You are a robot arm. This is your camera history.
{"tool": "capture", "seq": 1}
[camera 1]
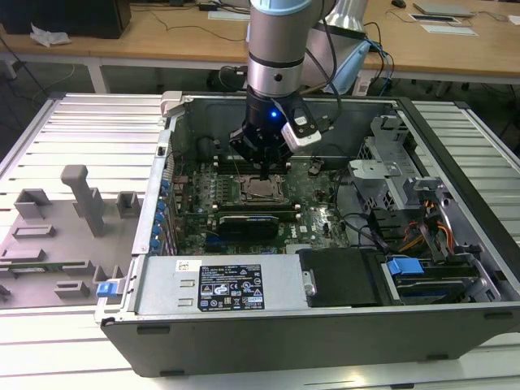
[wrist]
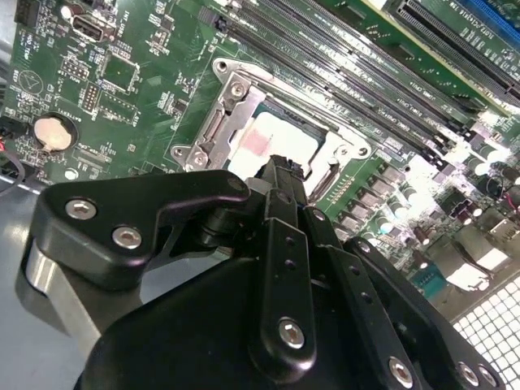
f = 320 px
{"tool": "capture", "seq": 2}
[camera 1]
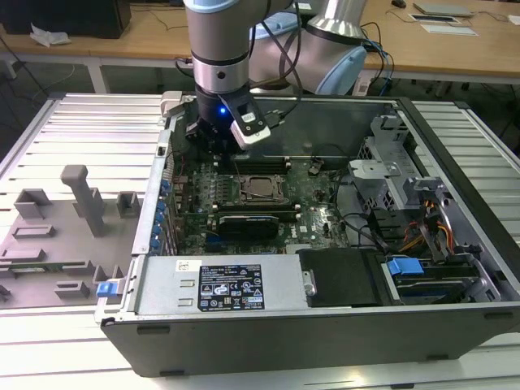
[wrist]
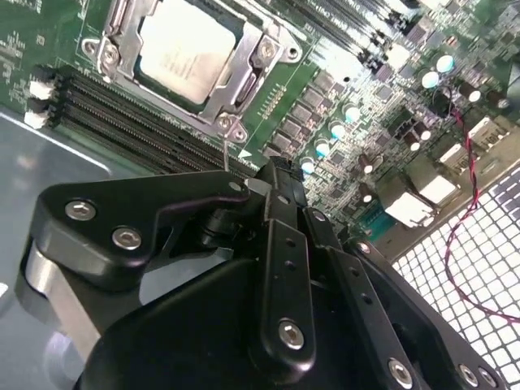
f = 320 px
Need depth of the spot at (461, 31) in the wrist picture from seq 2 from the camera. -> Approximately 15.6 centimetres.
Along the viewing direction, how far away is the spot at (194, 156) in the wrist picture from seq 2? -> 20.6 centimetres.
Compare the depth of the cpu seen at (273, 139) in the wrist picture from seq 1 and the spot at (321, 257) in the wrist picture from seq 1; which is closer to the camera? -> The spot at (321, 257) in the wrist picture from seq 1, I think.
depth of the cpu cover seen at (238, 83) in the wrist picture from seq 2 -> Close to 17.3 centimetres.
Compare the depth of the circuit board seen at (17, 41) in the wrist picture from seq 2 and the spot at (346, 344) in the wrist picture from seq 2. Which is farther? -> That's the circuit board seen at (17, 41) in the wrist picture from seq 2.
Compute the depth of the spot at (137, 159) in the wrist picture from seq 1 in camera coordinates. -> Maybe 19.4 centimetres.
